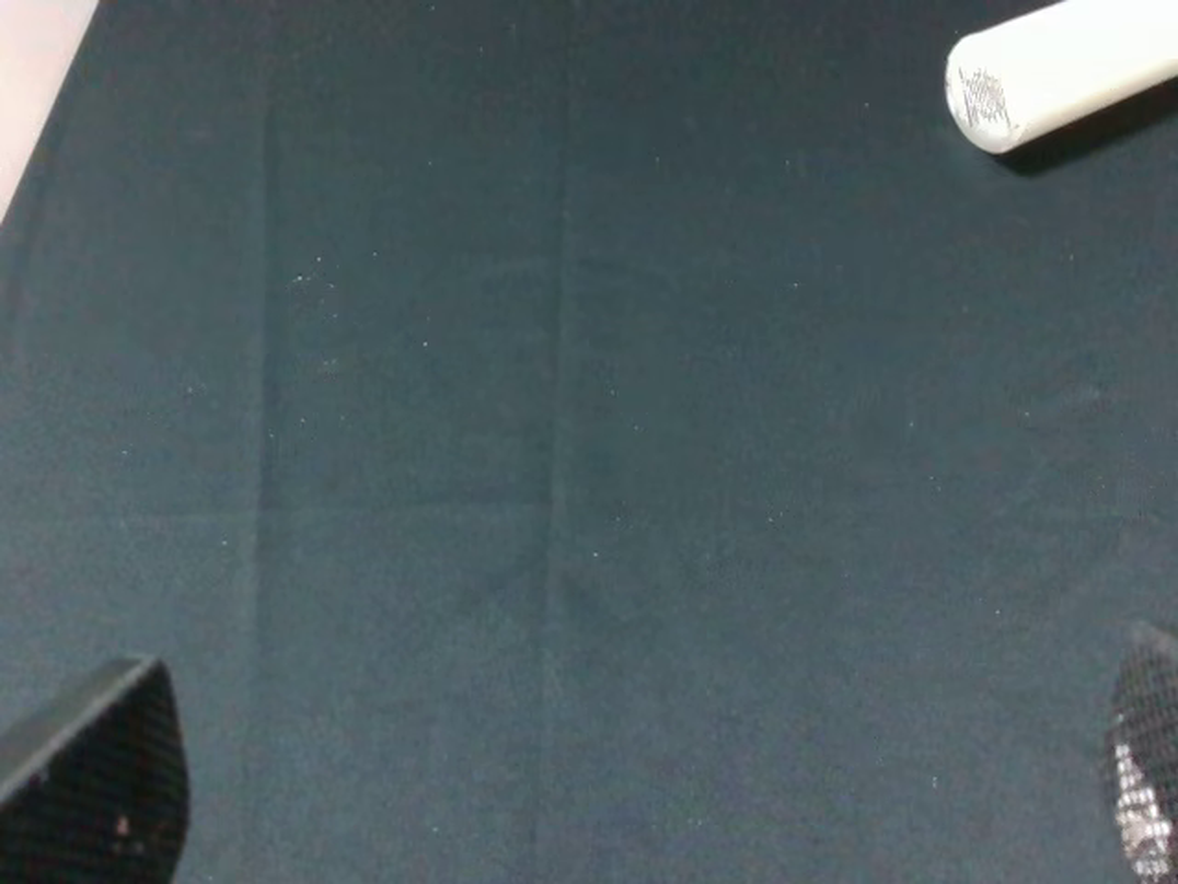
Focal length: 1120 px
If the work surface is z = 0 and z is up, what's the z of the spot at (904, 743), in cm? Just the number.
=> 0.0
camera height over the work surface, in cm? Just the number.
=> 35.3
